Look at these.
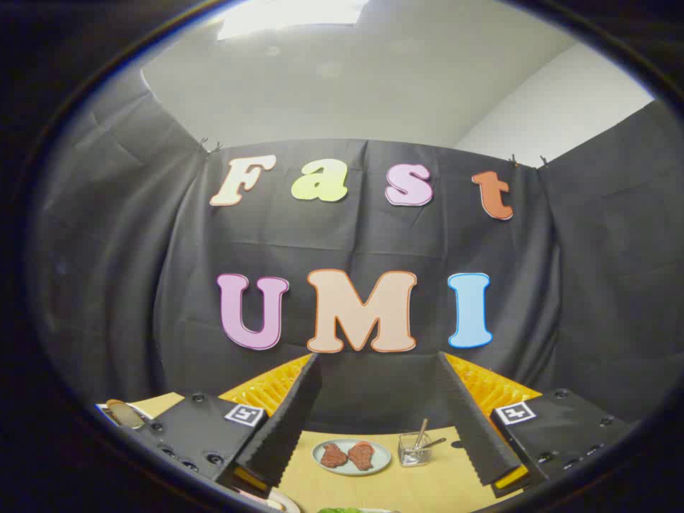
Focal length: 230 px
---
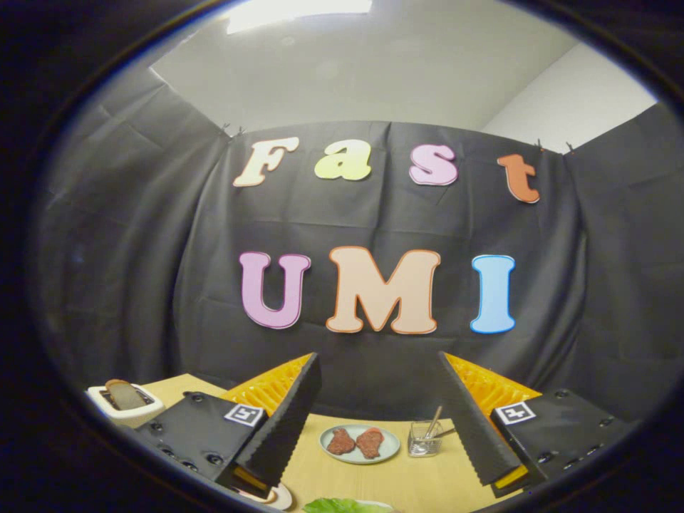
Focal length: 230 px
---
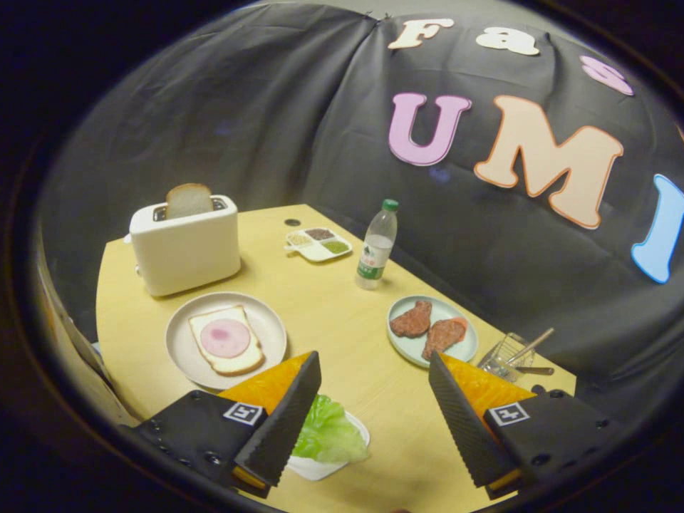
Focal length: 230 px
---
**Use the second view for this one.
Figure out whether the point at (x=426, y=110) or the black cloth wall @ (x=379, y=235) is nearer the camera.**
the black cloth wall @ (x=379, y=235)

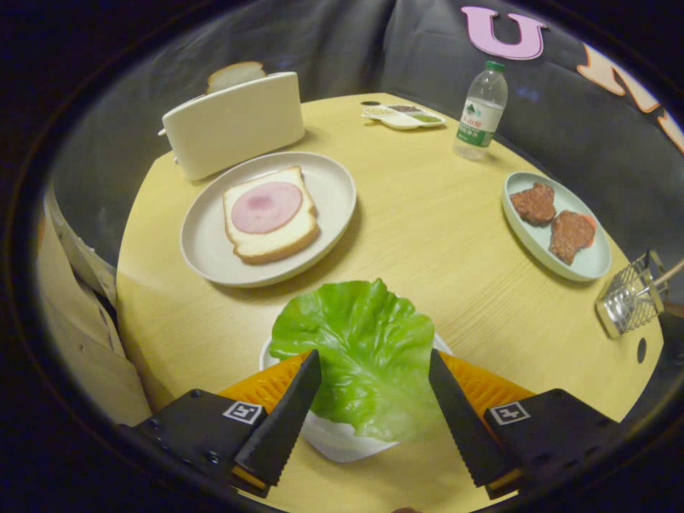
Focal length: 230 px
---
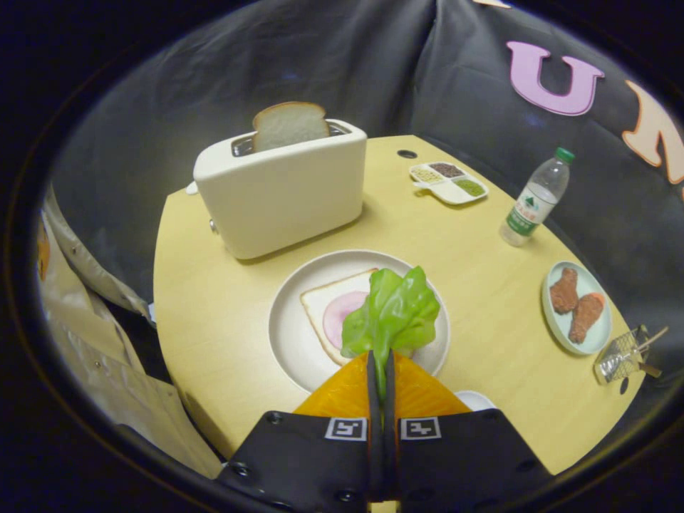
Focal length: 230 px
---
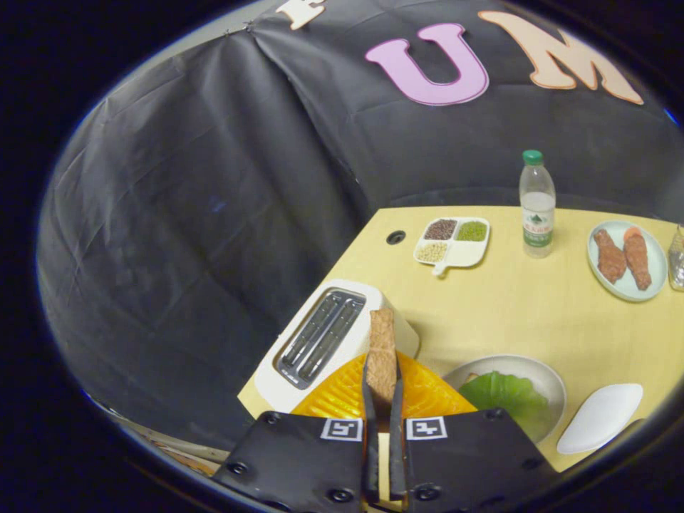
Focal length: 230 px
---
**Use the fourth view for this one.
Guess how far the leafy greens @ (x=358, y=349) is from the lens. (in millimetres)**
144 mm

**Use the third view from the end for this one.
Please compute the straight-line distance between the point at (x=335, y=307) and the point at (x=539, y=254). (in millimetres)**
229 mm

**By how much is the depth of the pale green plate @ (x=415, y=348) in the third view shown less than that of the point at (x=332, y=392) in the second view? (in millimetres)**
268 mm

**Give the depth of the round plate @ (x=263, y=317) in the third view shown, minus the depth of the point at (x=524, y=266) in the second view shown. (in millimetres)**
-202 mm

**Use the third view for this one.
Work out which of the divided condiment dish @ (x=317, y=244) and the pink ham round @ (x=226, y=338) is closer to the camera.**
the pink ham round

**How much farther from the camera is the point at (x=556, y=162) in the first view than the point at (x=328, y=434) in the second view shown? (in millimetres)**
192 mm

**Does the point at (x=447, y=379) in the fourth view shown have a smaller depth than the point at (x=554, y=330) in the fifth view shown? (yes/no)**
yes

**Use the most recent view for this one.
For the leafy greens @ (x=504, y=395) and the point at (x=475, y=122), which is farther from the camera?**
the point at (x=475, y=122)

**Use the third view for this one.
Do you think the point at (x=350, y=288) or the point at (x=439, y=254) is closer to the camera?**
the point at (x=350, y=288)

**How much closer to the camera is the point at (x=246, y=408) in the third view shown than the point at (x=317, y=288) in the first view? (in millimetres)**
662 mm

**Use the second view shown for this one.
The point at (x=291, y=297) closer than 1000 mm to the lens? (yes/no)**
yes

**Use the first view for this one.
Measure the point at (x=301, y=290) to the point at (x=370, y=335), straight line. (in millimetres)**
274 mm

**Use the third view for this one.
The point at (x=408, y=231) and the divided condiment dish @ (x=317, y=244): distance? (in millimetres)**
281 mm

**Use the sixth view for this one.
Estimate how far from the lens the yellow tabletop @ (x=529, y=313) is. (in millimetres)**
263 mm

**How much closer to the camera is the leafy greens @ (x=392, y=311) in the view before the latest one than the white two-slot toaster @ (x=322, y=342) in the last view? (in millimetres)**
99 mm

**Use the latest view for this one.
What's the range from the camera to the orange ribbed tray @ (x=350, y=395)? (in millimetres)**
88 mm

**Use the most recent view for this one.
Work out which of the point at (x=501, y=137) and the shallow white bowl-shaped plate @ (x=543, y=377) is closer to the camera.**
the shallow white bowl-shaped plate @ (x=543, y=377)

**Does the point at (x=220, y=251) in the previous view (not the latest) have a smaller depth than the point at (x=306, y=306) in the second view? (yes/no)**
yes

